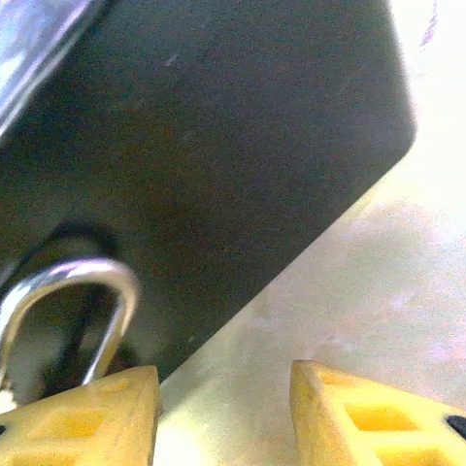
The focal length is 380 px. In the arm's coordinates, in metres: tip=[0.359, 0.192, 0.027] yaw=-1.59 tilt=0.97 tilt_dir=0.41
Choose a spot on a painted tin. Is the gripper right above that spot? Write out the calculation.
Painted tin: at (196, 146)
Where the gripper would land: (256, 383)
Error right in the picture ≈ 0.020 m, after correcting for the viewing angle (in raw pixels, the point is left of the landing spot)
Error up in the picture ≈ 0.036 m
Picture right, in the arm's axes = (cos(yaw), sin(yaw)) = (cos(-1.59), sin(-1.59)) = (-0.019, -1.000)
Picture up, in the arm's axes = (-sin(yaw), cos(yaw)) = (1.000, -0.019)
Move = error right * picture right + error up * picture up = 0.020 * (-0.019, -1.000) + 0.036 * (1.000, -0.019) = (0.036, -0.021) m
Goal = tip + move = (0.359, 0.192) + (0.036, -0.021) = (0.395, 0.171) m
Distance to move = sqrt(0.036^2 + (-0.021)^2) = 0.042 m
Lined up (within 0.02 m)? 0.042 >= 0.02, so no
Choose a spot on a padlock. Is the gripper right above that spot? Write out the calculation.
Padlock: at (75, 271)
Where the gripper would land: (256, 383)
Error right in the picture ≈ -0.004 m
Error up in the picture ≈ 0.018 m
Picture right, in the arm's axes = (cos(yaw), sin(yaw)) = (cos(-1.59), sin(-1.59)) = (-0.019, -1.000)
Picture up, in the arm's axes = (-sin(yaw), cos(yaw)) = (1.000, -0.019)
Move = error right * picture right + error up * picture up = -0.004 * (-0.019, -1.000) + 0.018 * (1.000, -0.019) = (0.018, 0.004) m
Goal = tip + move = (0.359, 0.192) + (0.018, 0.004) = (0.377, 0.196) m
Distance to move = sqrt(0.018^2 + 0.004^2) = 0.018 m
Lined up (within 0.02 m)? 0.018 < 0.02, so yes
